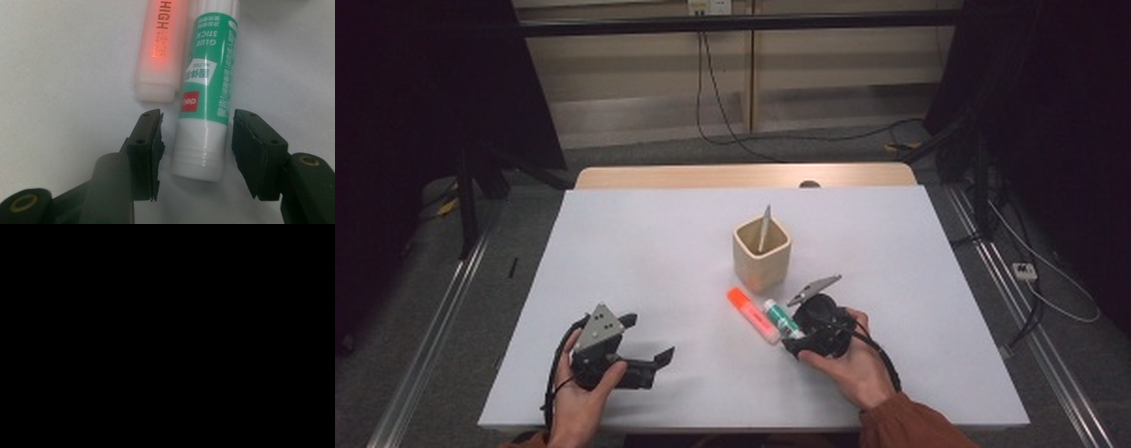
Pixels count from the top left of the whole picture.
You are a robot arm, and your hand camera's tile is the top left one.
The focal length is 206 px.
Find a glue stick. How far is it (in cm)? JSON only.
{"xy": [206, 94], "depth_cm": 9.5}
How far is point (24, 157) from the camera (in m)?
0.12
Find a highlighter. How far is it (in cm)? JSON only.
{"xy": [161, 47], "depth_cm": 11.2}
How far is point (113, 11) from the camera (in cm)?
13.4
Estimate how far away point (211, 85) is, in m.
0.10
